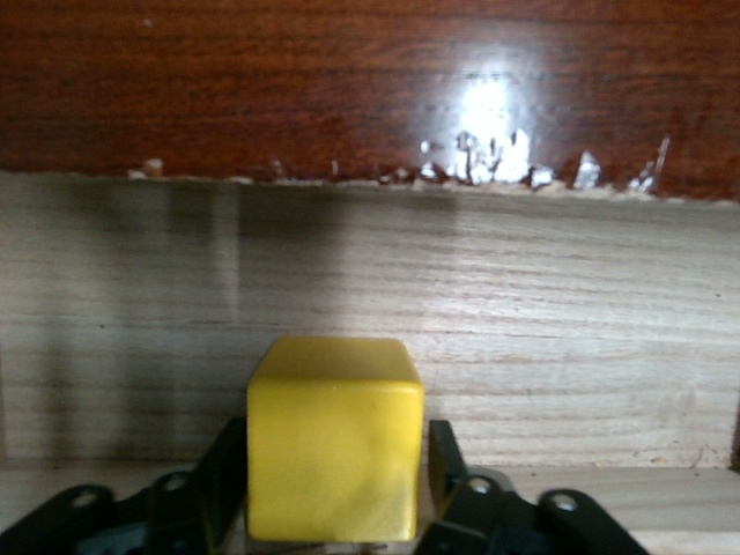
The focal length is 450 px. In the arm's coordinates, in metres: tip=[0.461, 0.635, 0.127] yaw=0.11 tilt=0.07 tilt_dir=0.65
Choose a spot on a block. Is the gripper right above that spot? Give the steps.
Block: pixel (333, 439)
Going straight down, the gripper lands at: (343, 442)
Gap right in the picture ≈ -0.002 m
Gap up in the picture ≈ 0.017 m
Picture right, in the arm's axes = (cos(yaw), sin(yaw)) = (cos(0.11), sin(0.11)) = (0.994, 0.110)
Picture up, in the arm's axes = (-sin(yaw), cos(yaw)) = (-0.110, 0.994)
Move = gap right × picture right + gap up × picture up = -0.002 × (0.994, 0.110) + 0.017 × (-0.110, 0.994) = (-0.004, 0.017) m
New position = tip + move = (0.461, 0.635) + (-0.004, 0.017) = (0.457, 0.652) m
Distance to move = √((-0.004)² + 0.017²) = 0.017 m
Lined up (within 0.02 m)? 0.017 < 0.02, so yes
